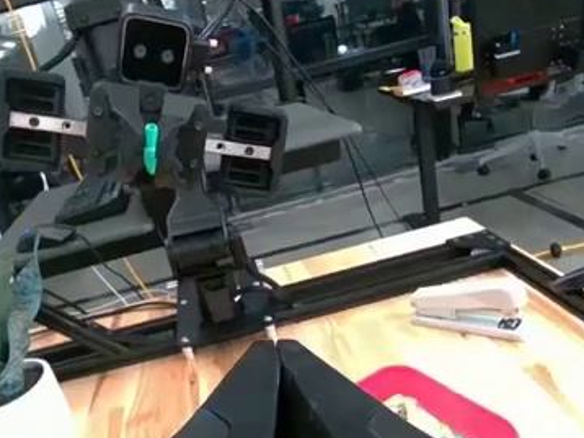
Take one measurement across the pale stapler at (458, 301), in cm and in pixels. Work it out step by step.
True span ≈ 10.7 cm
Endpoints: (414, 295), (520, 310)
Span in pixels = √((520 - 414)² + (310 - 295)²) = 107 px
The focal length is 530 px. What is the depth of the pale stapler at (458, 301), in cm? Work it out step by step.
Distance from the camera = focal length × true span / span in pixels = 530 × 10.7 / 107 = 53.0 cm
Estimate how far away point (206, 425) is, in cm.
6.8
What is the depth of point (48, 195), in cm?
141.2
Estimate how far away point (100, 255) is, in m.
1.007
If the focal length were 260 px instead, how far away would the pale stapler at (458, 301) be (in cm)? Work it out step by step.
Distance from the camera = focal length × true span / span in pixels = 260 × 10.7 / 107 = 26.0 cm
